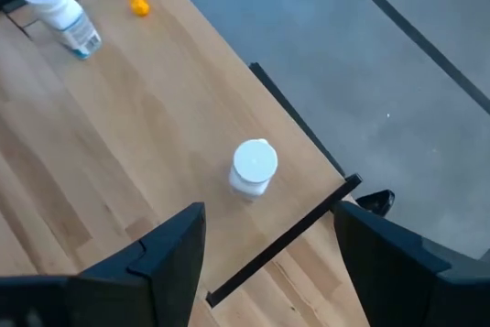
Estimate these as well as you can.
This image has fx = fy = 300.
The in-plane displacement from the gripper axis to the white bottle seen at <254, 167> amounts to 0.005 m left and 0.038 m down.
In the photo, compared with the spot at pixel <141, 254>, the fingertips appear higher.
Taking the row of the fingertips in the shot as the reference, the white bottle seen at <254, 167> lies above it.
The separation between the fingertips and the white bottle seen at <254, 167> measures 0.149 m.
